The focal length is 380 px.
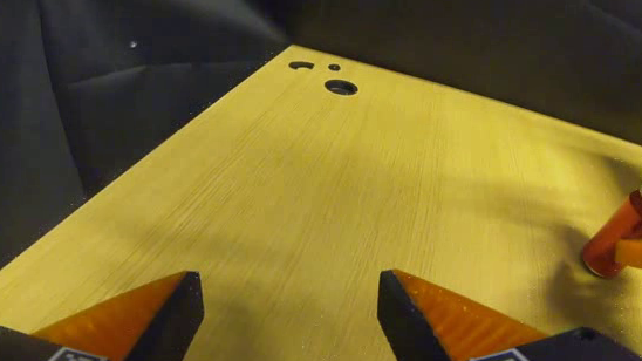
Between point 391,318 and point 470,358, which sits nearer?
point 470,358

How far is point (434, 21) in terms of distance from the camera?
558 millimetres

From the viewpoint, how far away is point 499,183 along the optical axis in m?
0.471

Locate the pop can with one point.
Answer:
[623,232]

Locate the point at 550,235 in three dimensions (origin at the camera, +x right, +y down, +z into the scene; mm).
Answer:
(282, 90, 401)

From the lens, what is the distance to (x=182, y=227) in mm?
336

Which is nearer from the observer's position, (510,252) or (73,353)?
(73,353)

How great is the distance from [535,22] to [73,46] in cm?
81.2

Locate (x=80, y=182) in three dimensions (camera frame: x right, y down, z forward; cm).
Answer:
(-51.2, 2.7, 69.1)

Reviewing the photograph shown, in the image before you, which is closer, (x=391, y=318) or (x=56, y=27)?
(x=391, y=318)

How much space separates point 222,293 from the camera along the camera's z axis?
29.1 cm

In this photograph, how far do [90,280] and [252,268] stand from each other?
0.141 meters

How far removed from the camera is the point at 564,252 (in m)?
0.378

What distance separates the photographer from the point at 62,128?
0.597 metres

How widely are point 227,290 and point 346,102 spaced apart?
1.304 ft

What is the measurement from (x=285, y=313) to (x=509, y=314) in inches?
8.20

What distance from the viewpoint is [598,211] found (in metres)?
0.444

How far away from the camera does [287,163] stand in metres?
0.441
